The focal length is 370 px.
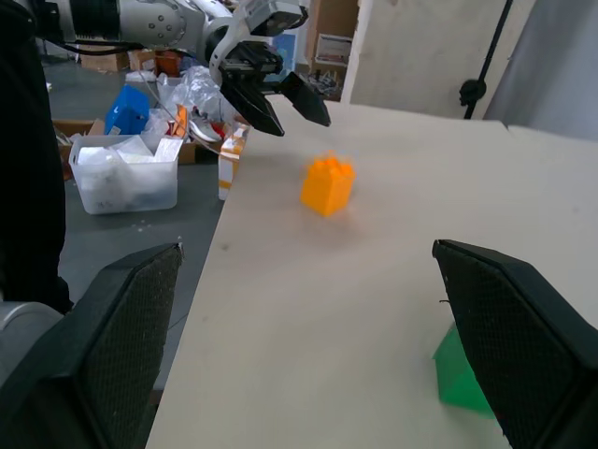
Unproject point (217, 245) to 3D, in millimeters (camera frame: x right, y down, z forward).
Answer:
(-56, 17, 271)

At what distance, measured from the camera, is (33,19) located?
0.312 meters

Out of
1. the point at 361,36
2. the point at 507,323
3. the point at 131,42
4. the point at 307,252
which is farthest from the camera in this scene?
the point at 361,36

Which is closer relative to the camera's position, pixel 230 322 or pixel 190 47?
pixel 230 322

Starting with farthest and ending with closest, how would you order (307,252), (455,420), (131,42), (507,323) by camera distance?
(131,42) → (307,252) → (455,420) → (507,323)

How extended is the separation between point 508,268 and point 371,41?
117.7cm

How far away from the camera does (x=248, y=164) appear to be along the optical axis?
1.239 feet

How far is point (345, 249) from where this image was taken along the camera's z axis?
29.0 centimetres

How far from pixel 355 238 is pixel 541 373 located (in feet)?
0.796

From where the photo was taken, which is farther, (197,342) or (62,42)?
(62,42)

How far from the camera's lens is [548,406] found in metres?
0.061

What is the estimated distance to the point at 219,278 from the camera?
245 millimetres

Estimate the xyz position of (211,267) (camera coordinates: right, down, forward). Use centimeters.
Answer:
(-5.6, 3.1, 25.1)

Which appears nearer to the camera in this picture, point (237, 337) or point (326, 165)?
point (237, 337)

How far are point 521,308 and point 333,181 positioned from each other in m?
0.236

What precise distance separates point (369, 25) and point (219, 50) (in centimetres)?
88.7

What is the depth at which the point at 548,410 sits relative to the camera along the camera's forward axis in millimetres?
61

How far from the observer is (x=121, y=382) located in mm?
64

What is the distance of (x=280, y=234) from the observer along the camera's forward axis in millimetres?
295

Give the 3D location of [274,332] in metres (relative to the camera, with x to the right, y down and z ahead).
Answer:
(-0.011, 0.064, 0.216)

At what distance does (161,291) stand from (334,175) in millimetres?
228

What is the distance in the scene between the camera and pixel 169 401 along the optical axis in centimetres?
17.6

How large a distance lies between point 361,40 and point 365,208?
3.087 ft
